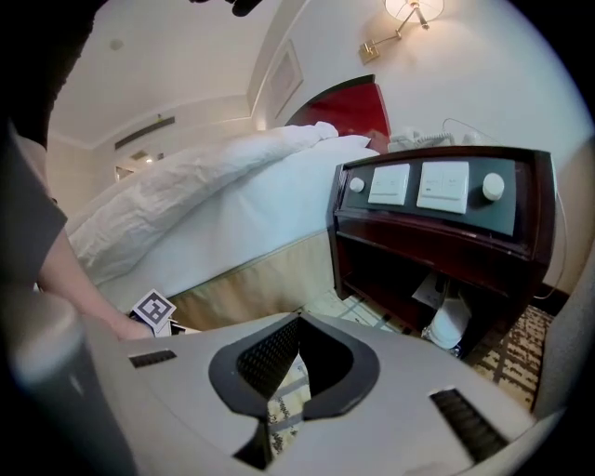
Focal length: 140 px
does pixel (276,125) sit closer to the lens than pixel (195,310) does
no
What's the 3D distance pixel (195,310) to pixel (276,148)? Use centimeters.
53.3
Which object, pixel (188,296) or pixel (334,284), has more distance to the camera?
pixel (334,284)
Which one is deeper in the image, pixel (276,148) or pixel (308,147)?
pixel (308,147)
How far is pixel (258,212) from where the picture was taken? Use centimeters.
37.7
how far is pixel (258,212) from pixel (276,125) in real life
Use centimeters.
184.0
